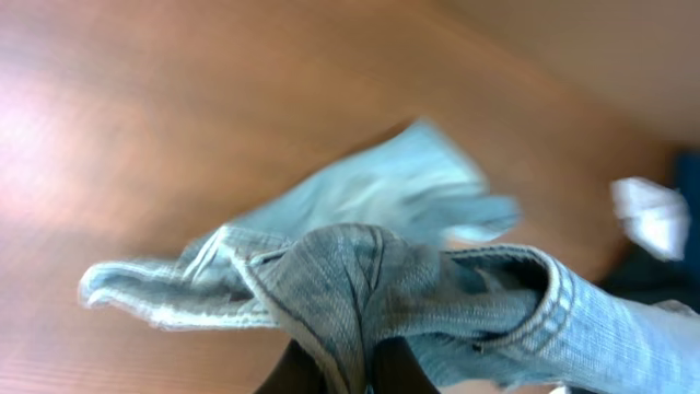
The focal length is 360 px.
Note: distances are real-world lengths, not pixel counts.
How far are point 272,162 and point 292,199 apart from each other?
0.149 feet

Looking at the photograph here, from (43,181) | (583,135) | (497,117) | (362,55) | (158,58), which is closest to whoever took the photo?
(43,181)

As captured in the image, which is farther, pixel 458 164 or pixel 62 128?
pixel 458 164

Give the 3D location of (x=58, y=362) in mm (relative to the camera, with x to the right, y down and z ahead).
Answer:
(-255, 143, 306)

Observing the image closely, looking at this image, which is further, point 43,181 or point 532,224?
point 532,224

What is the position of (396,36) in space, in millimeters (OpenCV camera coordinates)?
(58, -204, 448)

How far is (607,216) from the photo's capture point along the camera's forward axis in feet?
1.98

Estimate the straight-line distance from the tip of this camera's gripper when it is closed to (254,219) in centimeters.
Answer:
29.5

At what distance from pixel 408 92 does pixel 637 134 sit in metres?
0.49

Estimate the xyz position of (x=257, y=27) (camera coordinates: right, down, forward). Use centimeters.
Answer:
(-10.1, -18.4, 38.1)

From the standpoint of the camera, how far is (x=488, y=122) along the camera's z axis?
0.50 meters

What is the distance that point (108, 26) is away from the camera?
328 mm

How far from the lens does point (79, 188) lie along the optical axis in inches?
12.42

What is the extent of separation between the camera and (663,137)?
2.192 feet

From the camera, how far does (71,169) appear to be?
31.4cm

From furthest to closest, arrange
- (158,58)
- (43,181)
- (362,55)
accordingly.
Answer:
(362,55) > (158,58) > (43,181)

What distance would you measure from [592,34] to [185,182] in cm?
52.2

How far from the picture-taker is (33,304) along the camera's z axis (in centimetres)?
30.0

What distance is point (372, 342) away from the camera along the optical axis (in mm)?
75

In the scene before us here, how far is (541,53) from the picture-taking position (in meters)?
0.51

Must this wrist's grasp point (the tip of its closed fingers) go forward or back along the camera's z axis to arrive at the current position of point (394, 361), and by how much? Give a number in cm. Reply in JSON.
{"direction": "back", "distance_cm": 3.1}

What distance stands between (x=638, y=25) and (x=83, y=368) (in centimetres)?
68.9

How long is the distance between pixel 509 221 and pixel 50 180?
20.73 inches

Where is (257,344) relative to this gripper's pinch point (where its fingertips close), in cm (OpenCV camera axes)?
(-9.7, 12.0, 27.6)

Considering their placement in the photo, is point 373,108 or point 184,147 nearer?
point 184,147

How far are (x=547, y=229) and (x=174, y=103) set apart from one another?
0.53 m

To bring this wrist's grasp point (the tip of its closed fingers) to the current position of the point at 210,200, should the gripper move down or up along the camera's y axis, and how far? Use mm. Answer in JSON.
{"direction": "up", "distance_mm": 31}
